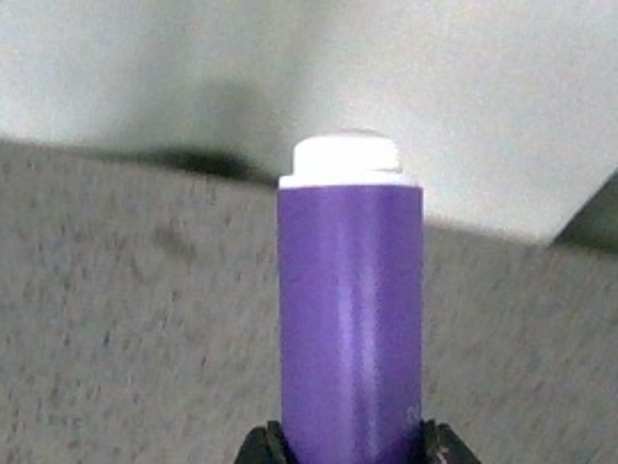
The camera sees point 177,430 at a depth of 25.3 cm.
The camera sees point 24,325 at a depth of 25.7 cm.
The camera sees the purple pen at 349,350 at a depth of 8.9 cm.
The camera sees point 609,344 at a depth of 30.2 cm.
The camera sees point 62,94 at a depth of 28.2 cm.
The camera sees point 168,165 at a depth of 31.1 cm.
